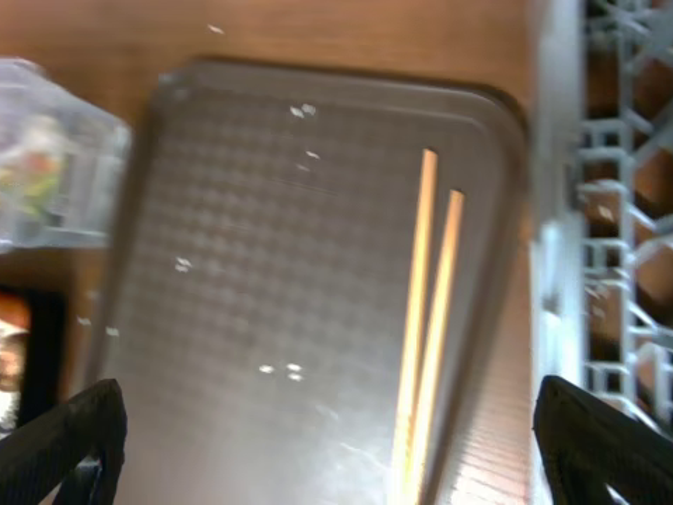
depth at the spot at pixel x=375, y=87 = 12 in
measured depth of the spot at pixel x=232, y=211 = 14 in
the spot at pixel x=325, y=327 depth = 12 in
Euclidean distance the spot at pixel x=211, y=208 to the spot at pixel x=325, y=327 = 5 in
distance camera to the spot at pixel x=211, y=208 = 14 in
